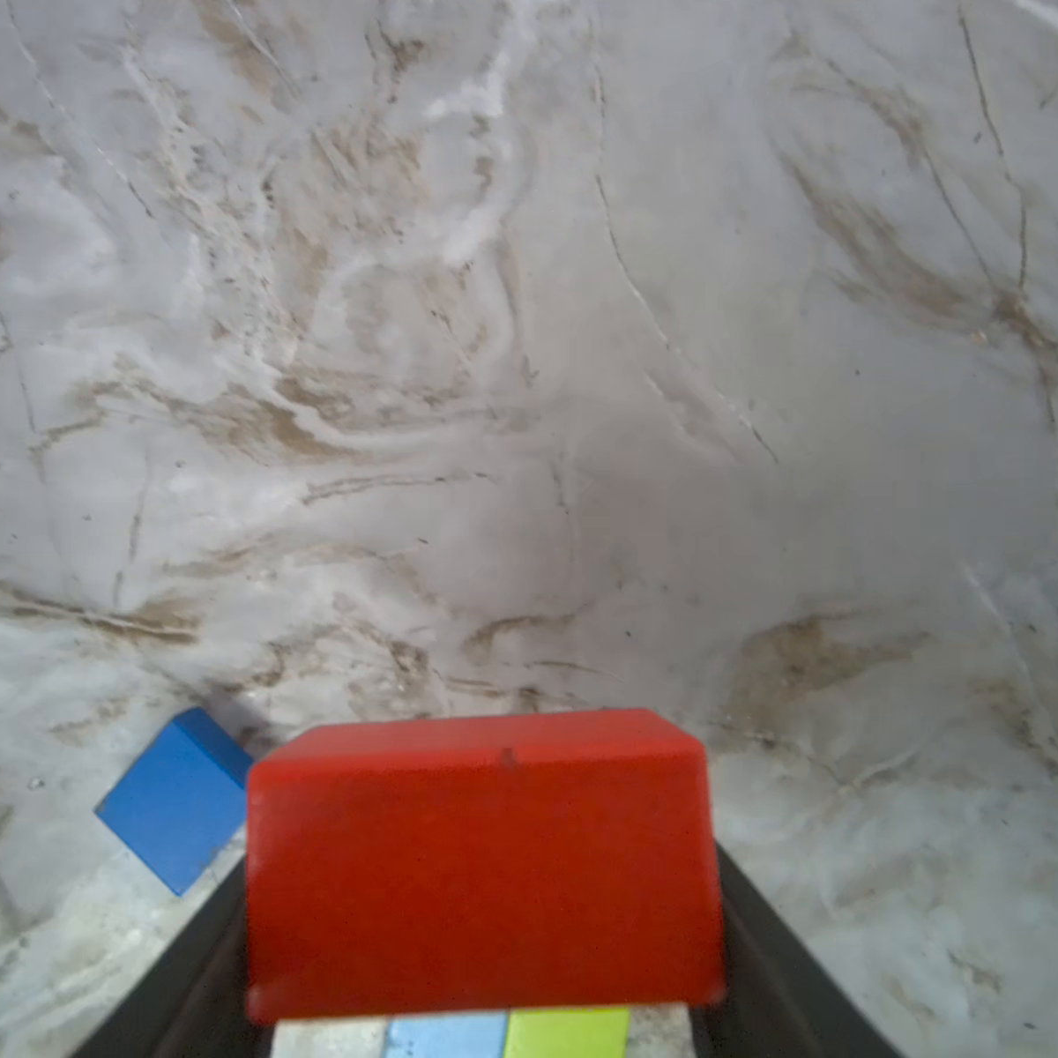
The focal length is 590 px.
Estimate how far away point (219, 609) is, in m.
0.17
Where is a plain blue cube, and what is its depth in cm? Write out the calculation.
Location: (171, 809)
Opposite edges: (139, 758), (230, 838)
Size in pixels = sqrt((230 - 139)^2 + (838 - 758)^2) = 121 px
Physical size: about 3.0 cm
Depth = focal length * physical size / size in pixels = 590 * 3.0 / 121 = 14.6 cm
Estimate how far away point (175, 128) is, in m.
0.18
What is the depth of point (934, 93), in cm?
19.6
